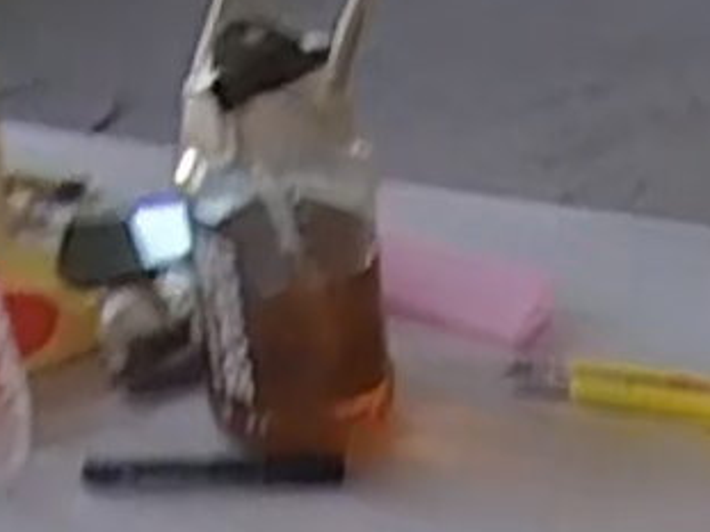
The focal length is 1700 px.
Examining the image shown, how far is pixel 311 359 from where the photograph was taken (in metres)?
0.920

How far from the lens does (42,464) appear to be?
37.74 inches

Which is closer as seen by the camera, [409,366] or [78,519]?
[78,519]

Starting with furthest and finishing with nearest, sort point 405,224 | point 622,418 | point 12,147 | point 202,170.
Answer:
point 12,147
point 405,224
point 622,418
point 202,170

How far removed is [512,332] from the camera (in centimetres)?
102.4

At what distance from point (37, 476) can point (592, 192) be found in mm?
1906

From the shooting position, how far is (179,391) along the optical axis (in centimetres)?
101.7

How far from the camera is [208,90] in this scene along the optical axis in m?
0.836

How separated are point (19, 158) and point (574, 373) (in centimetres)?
45.0

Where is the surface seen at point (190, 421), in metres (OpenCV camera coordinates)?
(-0.096, 0.090, 0.990)

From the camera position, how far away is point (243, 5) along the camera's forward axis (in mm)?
916

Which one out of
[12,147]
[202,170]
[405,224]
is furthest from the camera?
[12,147]

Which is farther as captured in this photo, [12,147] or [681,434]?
[12,147]

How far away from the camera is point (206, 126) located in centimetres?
84.9

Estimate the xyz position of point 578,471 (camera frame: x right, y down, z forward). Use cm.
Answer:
(12.4, 11.4, 93.3)

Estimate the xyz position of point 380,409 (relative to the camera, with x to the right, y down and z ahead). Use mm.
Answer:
(15, 85, 999)

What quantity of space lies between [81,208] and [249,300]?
0.340m

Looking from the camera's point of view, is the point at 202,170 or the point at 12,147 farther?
the point at 12,147

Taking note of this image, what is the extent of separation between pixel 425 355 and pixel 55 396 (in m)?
0.221

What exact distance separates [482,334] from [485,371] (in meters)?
0.023

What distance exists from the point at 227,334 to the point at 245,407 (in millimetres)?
46

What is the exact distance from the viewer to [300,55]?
858 mm

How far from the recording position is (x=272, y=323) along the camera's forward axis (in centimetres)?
91.0
